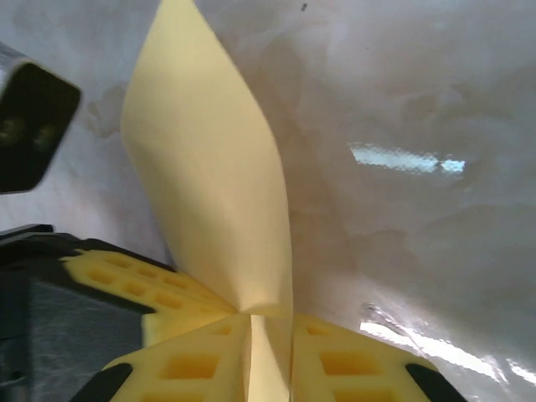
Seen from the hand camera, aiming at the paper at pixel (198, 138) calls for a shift up.
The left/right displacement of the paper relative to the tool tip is 2.8 cm left.
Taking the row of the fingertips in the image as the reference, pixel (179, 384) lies below it.
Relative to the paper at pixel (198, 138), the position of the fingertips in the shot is lower.
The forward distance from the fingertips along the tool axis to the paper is 6.1 cm.
